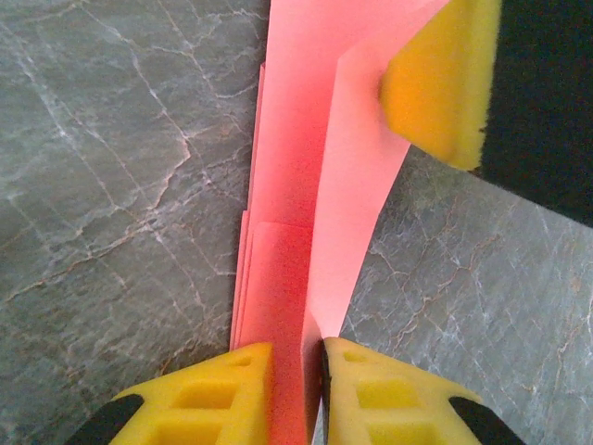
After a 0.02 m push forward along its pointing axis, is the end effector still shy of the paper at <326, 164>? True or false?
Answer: True.
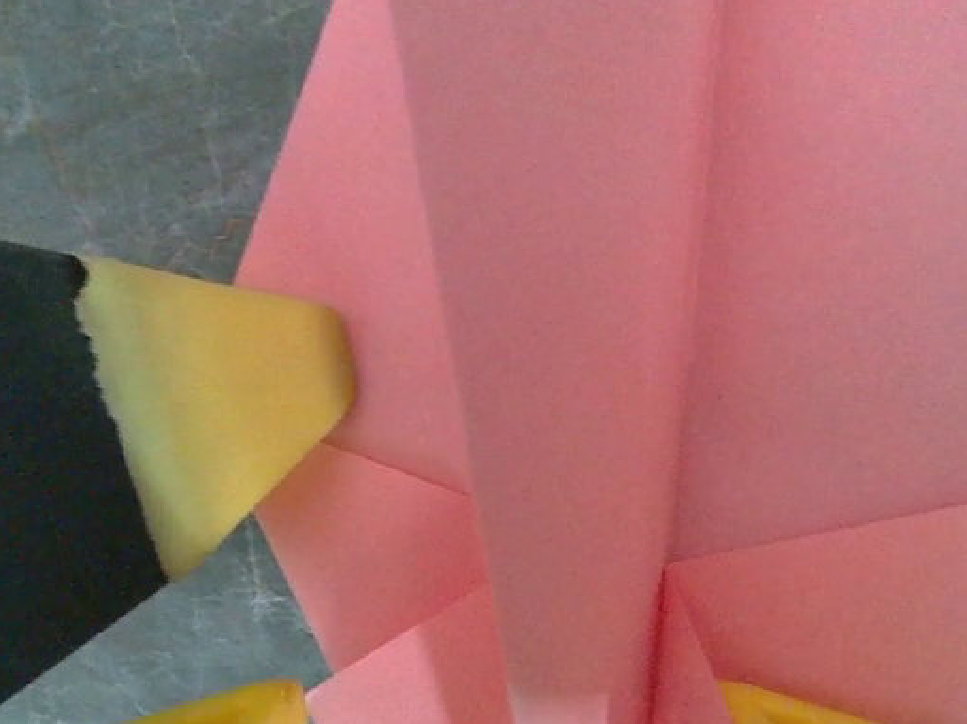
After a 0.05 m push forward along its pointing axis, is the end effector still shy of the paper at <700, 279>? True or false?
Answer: False.
